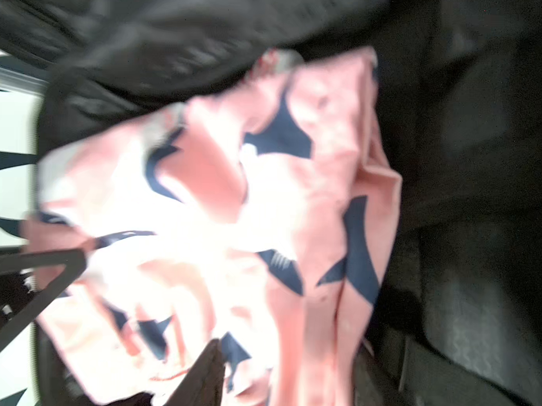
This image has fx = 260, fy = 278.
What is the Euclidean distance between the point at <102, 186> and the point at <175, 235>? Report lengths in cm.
7.3 cm.
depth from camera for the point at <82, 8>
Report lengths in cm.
20.9 cm.
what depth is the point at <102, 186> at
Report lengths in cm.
20.5 cm.
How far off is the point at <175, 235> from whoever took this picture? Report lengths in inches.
7.1 in.
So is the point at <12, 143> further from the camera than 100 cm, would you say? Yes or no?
No.
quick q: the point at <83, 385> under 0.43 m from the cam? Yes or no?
Yes.
